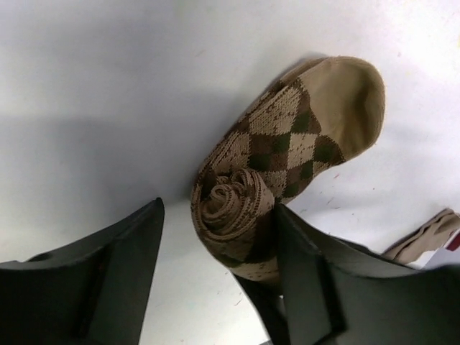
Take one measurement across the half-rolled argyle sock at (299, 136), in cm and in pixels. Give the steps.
Real span ~ 13.0 cm
Edge pixels: (215, 257), (355, 57)
Span in pixels = sqrt((355 - 215)**2 + (257 - 57)**2) = 244 px
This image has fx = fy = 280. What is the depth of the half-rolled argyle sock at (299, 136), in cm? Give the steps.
Distance from the camera = focal length * real span / span in pixels = 280 * 13.0 / 244 = 14.9 cm
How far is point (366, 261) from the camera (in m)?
0.074
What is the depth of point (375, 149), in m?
0.234
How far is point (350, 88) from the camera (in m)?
0.158
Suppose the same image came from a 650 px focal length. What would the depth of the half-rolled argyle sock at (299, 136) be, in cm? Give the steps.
Distance from the camera = focal length * real span / span in pixels = 650 * 13.0 / 244 = 34.6 cm
